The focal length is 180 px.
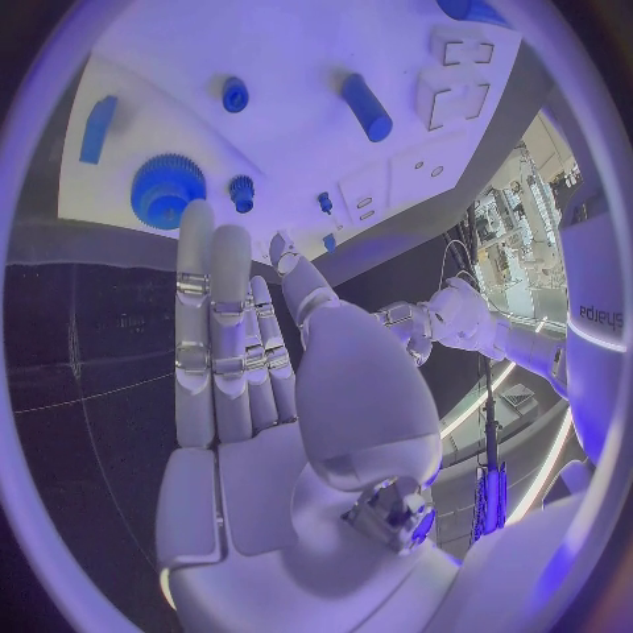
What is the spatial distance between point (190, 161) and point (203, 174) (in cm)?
1.7

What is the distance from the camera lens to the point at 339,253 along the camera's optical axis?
40.3cm

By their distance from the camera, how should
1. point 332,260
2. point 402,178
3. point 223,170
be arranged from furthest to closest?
point 332,260 > point 402,178 > point 223,170

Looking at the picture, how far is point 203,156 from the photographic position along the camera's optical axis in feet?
0.309

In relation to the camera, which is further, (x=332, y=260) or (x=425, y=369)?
(x=425, y=369)

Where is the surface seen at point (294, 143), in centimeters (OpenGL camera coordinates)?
(-1.2, 10.4, -10.9)

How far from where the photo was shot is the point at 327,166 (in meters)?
0.153

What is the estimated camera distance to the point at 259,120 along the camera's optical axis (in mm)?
81

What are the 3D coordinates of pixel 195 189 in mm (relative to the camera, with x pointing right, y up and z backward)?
(-85, 76, -103)

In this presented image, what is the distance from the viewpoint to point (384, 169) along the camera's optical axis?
175 mm

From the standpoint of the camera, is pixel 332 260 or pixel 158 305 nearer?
pixel 332 260

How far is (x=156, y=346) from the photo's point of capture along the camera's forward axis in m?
0.513

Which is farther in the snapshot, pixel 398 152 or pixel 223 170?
pixel 398 152

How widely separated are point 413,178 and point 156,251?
33.2 centimetres

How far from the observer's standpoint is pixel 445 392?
1.008 m

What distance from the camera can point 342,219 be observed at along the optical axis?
263mm

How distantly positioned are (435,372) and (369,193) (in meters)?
1.187

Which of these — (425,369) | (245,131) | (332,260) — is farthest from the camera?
(425,369)

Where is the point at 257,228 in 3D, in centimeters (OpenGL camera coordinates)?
(-6.6, 8.8, -20.6)

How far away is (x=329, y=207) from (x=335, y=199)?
1.03 inches

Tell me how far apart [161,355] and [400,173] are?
0.803 meters

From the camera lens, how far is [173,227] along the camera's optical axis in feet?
0.365

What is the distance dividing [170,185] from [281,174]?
9.3 centimetres
